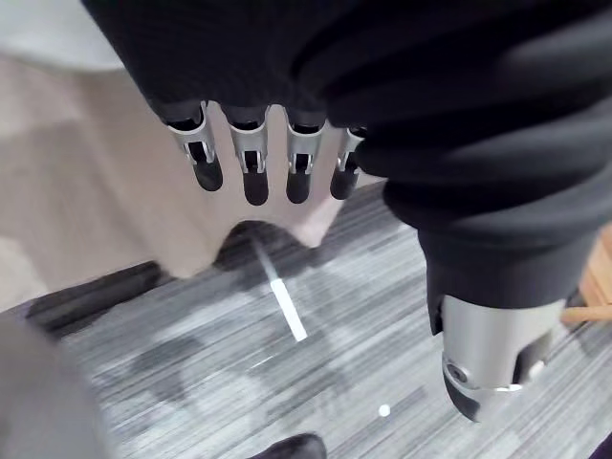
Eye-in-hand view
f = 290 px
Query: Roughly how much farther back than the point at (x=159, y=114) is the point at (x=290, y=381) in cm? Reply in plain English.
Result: Relative to the point at (x=159, y=114), the point at (x=290, y=381) is further back by 42.3 centimetres.
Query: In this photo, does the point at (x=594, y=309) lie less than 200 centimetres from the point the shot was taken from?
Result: yep
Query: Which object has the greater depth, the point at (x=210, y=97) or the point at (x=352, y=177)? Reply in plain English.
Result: In terms of distance to the camera, between the point at (x=210, y=97) and the point at (x=352, y=177) the larger belongs to the point at (x=352, y=177).
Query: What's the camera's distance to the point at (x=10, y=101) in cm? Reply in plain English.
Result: The point at (x=10, y=101) sits 19.7 centimetres from the camera.
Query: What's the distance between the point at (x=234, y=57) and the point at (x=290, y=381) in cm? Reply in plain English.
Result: From the point at (x=234, y=57) to the point at (x=290, y=381) it is 54.7 centimetres.
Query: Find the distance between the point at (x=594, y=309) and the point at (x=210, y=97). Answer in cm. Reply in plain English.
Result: The 3D distance between the point at (x=594, y=309) and the point at (x=210, y=97) comes to 100.4 centimetres.
